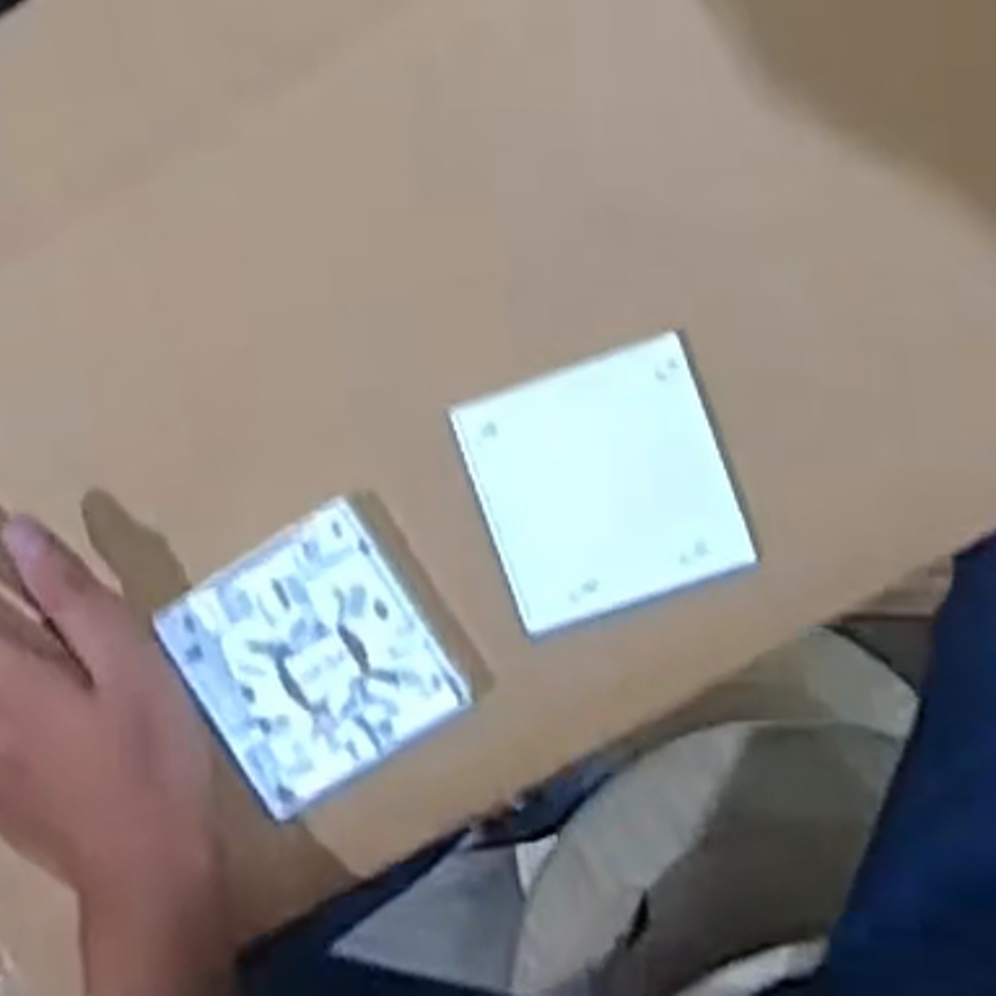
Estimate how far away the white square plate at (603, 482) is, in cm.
60.6
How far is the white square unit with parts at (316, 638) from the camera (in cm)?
61.8
